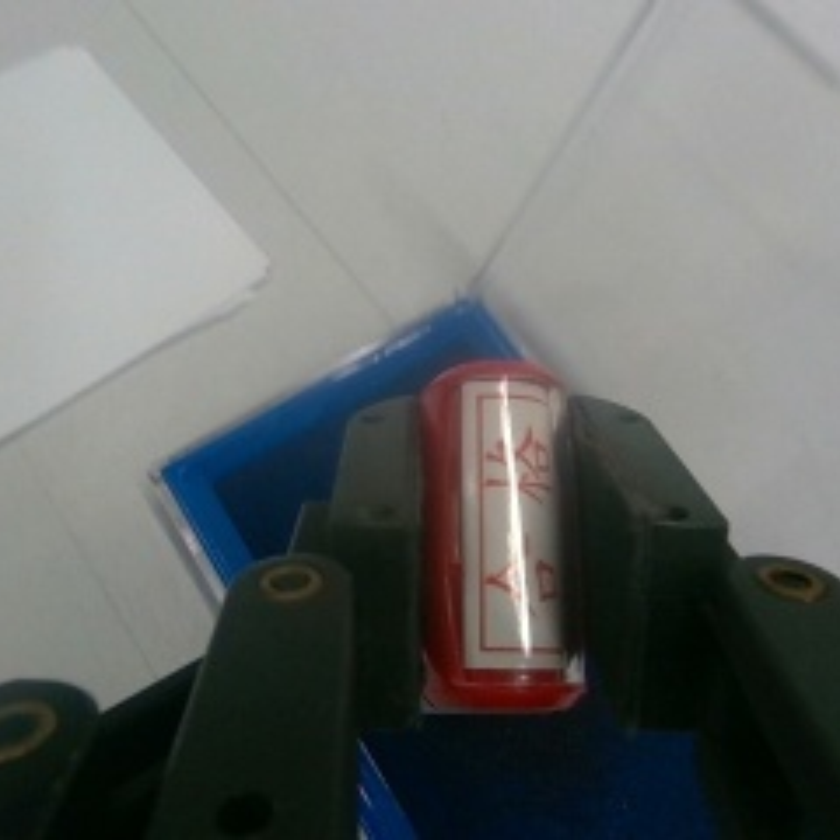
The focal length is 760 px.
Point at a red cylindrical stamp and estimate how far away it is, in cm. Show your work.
Pixel: (495, 547)
Opposite edges: (492, 361), (506, 708)
Apparent size = √((506 - 492)² + (708 - 361)²) = 347 px
Physical size ≈ 4.1 cm
Distance = focal length · physical size / apparent size = 760 · 4.1 / 347 = 9.0 cm
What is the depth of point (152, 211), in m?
0.205
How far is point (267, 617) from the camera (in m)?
0.067
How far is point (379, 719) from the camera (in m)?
0.079
